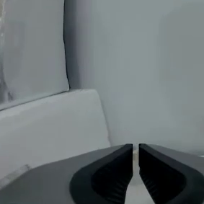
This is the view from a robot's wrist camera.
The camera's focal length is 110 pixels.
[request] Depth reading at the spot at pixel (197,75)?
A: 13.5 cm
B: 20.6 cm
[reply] B
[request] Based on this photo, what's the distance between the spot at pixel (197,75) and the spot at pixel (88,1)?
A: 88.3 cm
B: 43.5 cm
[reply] B
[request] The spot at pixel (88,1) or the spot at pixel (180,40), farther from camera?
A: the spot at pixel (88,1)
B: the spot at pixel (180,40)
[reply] A
